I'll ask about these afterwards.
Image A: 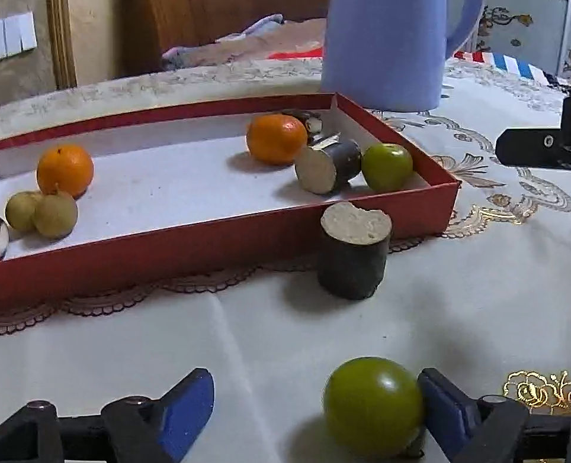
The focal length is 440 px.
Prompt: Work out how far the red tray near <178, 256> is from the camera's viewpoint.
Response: 20.7 centimetres

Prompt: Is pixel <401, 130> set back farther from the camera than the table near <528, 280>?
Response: yes

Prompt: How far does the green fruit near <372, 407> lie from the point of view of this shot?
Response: 11.6 centimetres

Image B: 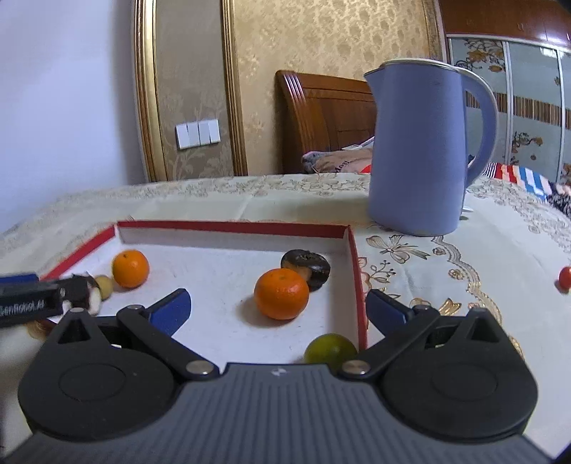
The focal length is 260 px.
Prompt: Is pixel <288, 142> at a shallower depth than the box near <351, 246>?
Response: no

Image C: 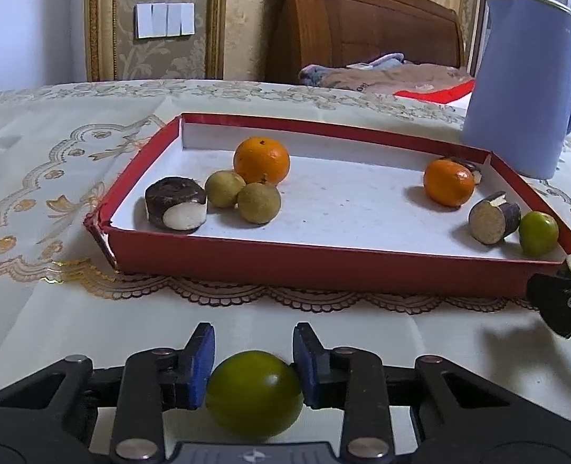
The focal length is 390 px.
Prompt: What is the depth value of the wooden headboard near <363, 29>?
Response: 140.0 centimetres

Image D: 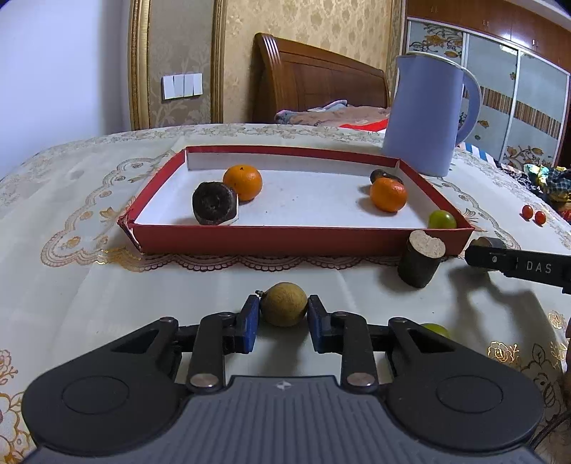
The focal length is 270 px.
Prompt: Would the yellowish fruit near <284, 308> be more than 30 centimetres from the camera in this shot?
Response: no

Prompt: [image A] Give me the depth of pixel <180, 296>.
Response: 20.9 centimetres

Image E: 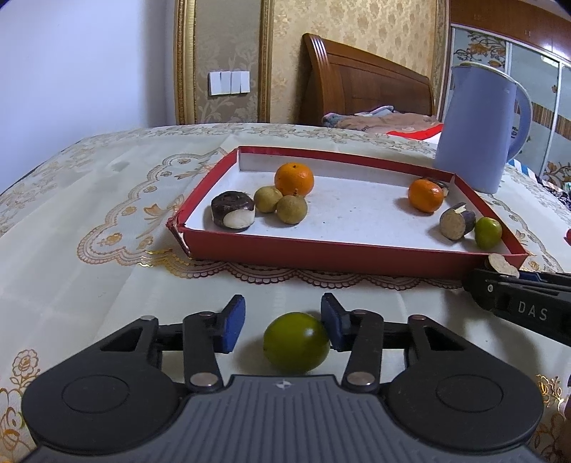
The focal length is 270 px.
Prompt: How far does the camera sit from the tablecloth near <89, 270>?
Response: 18.3 centimetres

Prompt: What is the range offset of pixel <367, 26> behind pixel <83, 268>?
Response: 103.8 centimetres

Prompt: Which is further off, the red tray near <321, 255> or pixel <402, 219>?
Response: pixel <402, 219>

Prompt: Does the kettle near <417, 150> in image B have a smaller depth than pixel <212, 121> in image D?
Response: yes

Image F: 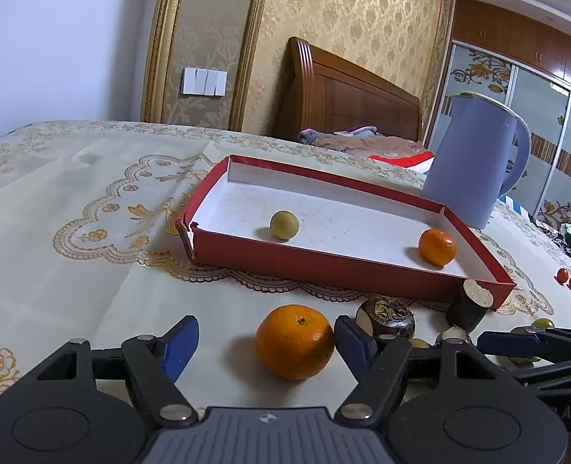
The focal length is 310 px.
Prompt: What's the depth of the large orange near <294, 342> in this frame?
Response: 14.6 centimetres

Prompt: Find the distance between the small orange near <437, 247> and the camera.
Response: 29.9 centimetres

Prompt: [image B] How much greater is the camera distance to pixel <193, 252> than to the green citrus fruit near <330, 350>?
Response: 16.5 centimetres

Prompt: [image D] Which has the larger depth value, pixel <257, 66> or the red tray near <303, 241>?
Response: pixel <257, 66>

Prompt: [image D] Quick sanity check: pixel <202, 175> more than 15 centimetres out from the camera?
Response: yes

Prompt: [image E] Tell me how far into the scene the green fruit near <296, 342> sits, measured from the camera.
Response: 11.5 centimetres

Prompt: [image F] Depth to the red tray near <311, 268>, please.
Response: 22.6 centimetres

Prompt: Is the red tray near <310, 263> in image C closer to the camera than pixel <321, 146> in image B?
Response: yes

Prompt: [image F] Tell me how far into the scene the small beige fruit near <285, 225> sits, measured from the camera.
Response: 27.6 centimetres

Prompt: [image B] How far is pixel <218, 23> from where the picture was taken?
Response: 82.2 centimetres

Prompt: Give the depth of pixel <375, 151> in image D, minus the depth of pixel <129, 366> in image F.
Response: 43.6 centimetres

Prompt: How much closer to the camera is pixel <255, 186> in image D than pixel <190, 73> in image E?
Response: 45.3 centimetres

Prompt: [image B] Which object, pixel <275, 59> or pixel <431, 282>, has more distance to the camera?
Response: pixel <275, 59>

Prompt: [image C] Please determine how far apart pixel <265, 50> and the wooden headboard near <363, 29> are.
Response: 46.2 centimetres

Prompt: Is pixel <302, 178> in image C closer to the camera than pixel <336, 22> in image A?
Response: yes

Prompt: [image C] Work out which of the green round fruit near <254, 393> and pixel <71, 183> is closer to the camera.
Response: the green round fruit near <254, 393>

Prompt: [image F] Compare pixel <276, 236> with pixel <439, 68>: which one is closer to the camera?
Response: pixel <276, 236>

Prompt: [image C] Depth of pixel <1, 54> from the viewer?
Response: 65.1 centimetres

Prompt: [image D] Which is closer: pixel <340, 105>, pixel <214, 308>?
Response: pixel <214, 308>

